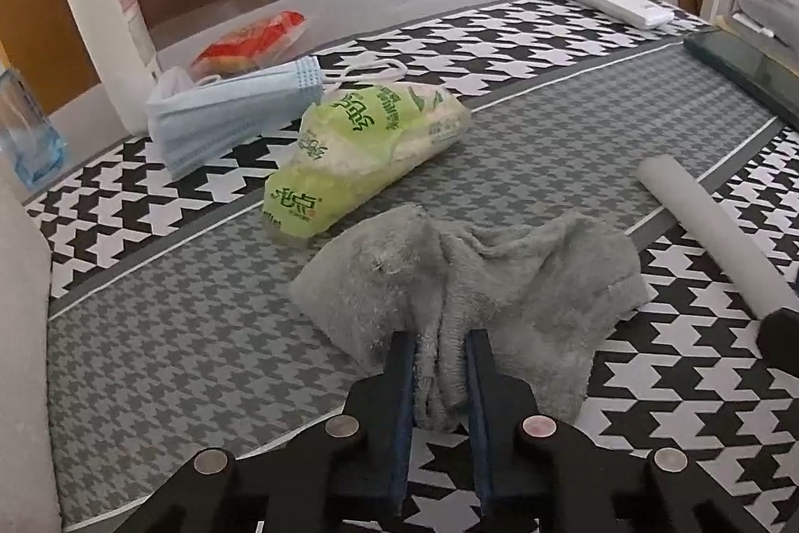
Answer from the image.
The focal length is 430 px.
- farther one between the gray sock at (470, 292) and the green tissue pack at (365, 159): the green tissue pack
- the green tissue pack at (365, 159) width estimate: 4 centimetres
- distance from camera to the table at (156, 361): 13 centimetres
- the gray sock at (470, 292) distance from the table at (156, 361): 12 centimetres
